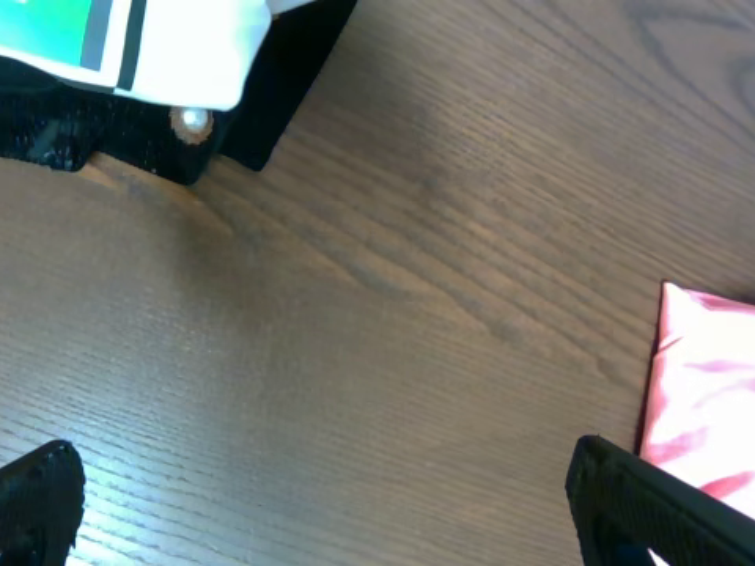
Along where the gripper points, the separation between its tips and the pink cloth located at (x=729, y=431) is 19 centimetres.
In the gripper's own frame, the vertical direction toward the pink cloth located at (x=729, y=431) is down.
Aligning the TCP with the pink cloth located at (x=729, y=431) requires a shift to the right.
